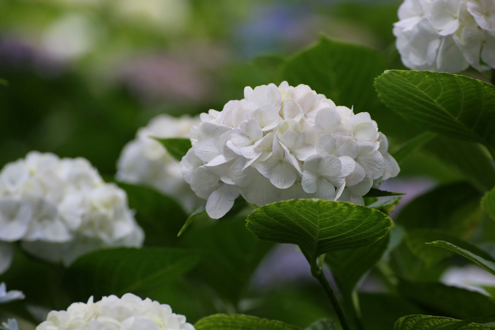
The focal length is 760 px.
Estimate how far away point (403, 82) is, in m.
0.590
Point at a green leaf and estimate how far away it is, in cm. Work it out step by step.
Position in the image: (318, 225)
Endpoints: (247, 222), (389, 227)
Span in the image = √((389 - 247)² + (227 - 222)²) = 142 px
Physical span ≈ 10.2 cm
Depth = focal length · physical span / span in the image = 760 · 10.2 / 142 = 54.6 cm
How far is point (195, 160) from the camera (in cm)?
56.6
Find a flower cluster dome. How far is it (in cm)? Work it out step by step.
Position in the image: (285, 149)
Endpoints: (182, 158), (387, 146)
Span in the image = √((387 - 182)² + (158 - 146)²) = 205 px
Physical span ≈ 14.7 cm
Depth = focal length · physical span / span in the image = 760 · 14.7 / 205 = 54.5 cm
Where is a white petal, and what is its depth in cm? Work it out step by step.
Position in the image: (221, 200)
Endpoints: (209, 216), (233, 185)
Span in the image = √((233 - 209)² + (216 - 185)²) = 39 px
Physical span ≈ 2.9 cm
Depth = focal length · physical span / span in the image = 760 · 2.9 / 39 = 56.5 cm
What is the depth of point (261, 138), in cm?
53.4
